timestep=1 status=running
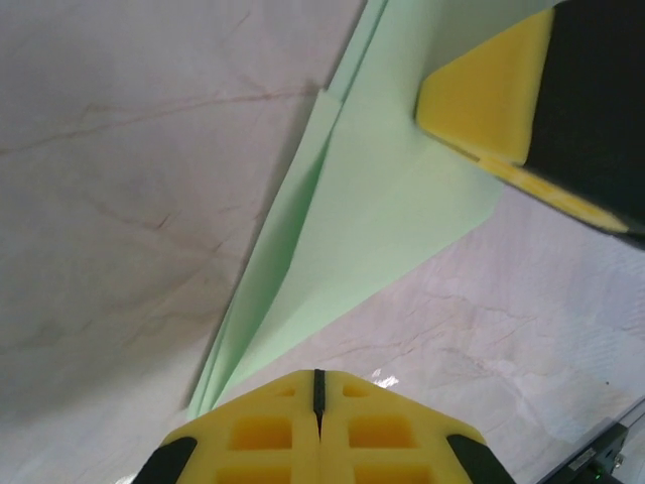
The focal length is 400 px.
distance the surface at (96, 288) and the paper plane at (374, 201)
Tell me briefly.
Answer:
About 79 mm, straight-line.
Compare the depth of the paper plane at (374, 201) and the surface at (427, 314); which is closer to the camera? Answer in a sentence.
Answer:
That would be the paper plane at (374, 201).
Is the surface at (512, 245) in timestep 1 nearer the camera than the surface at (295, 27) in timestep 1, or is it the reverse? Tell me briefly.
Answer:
the surface at (295, 27) in timestep 1
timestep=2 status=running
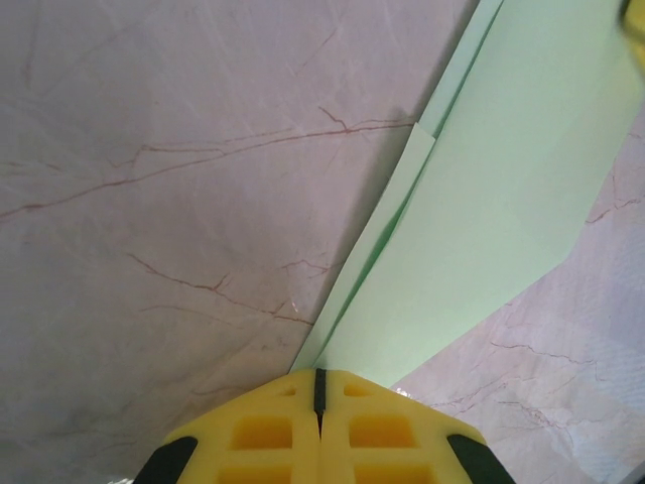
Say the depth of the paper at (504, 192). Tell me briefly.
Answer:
About 112 mm from the camera.
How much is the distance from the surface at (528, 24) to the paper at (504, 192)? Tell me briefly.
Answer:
Straight line: 42 mm.
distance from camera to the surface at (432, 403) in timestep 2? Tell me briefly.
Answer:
125 mm, roughly.
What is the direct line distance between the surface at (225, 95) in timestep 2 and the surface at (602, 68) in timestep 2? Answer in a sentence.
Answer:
They're about 120 mm apart.
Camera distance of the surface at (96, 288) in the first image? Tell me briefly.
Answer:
Around 84 mm.
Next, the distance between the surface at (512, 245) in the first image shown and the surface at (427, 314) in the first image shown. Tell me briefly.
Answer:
57 mm or so.
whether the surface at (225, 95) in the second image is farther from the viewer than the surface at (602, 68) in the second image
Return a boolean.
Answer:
false
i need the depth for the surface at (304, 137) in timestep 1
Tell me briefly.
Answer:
102 mm from the camera.
